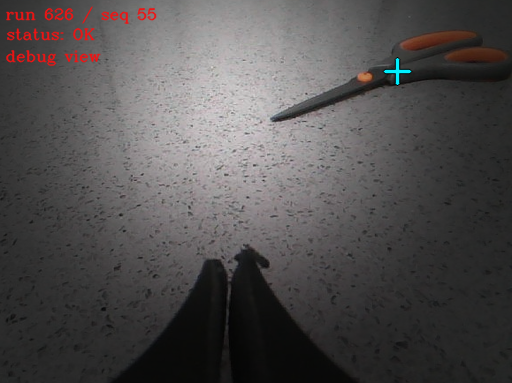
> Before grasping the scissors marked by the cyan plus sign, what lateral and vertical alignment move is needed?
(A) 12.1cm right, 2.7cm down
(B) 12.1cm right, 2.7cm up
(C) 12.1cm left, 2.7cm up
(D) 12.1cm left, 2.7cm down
B
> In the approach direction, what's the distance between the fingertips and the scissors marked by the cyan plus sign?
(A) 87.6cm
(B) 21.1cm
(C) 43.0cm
B
